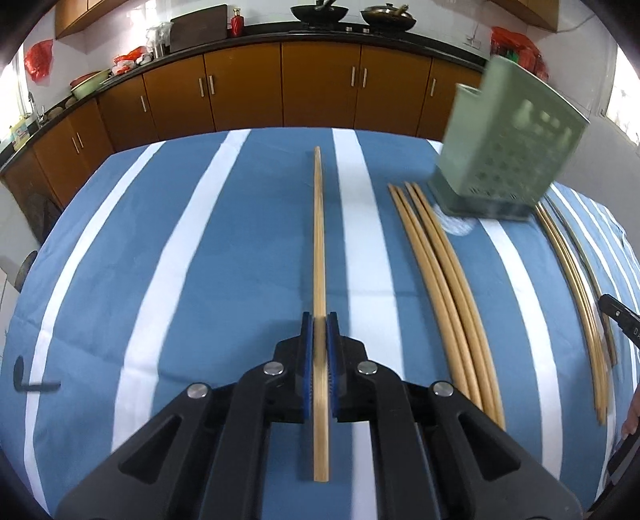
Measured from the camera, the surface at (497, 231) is 0.178 m away.
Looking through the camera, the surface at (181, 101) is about 0.918 m away.
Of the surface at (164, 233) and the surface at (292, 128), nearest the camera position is the surface at (164, 233).
